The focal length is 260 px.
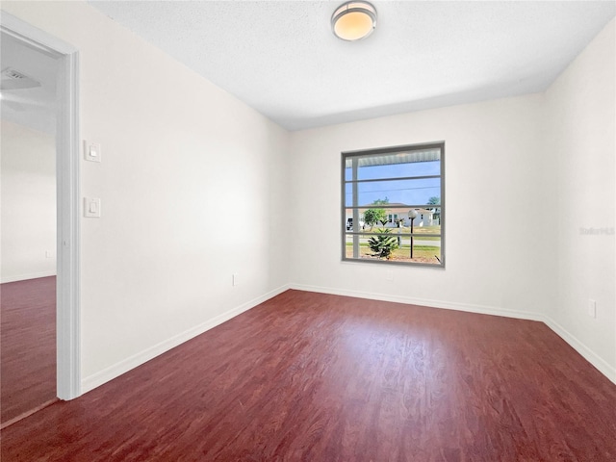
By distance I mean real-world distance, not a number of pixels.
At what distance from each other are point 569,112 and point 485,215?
1.21m

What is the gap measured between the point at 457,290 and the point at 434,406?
210cm

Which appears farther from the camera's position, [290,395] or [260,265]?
[260,265]

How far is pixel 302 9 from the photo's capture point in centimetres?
177

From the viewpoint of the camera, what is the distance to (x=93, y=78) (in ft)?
5.75

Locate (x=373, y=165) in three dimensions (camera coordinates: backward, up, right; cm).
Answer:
(-393, 101, 101)

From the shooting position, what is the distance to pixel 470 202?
3.21 metres

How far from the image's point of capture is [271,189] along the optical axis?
12.6 feet

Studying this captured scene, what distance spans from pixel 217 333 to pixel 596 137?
12.3 feet

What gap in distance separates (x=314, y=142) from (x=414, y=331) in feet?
9.90

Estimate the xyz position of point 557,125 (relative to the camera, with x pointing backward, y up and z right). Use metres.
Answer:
(-2.65, 1.09, 2.58)

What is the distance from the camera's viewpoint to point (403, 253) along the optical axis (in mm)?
3768

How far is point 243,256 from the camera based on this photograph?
3268mm

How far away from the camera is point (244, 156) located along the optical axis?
10.7 feet

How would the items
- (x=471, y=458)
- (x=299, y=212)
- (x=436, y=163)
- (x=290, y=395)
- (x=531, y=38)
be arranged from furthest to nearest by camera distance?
(x=299, y=212), (x=436, y=163), (x=531, y=38), (x=290, y=395), (x=471, y=458)

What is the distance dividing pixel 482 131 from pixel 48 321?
5494 millimetres

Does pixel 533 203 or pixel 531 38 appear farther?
pixel 533 203

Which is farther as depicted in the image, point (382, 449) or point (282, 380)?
point (282, 380)

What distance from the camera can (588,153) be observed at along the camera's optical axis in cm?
217

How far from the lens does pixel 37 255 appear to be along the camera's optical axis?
511 centimetres

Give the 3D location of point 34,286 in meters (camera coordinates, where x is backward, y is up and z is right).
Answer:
(-4.45, -0.96, -4.75)

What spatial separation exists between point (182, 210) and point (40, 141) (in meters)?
5.38

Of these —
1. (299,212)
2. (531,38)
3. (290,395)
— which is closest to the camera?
(290,395)
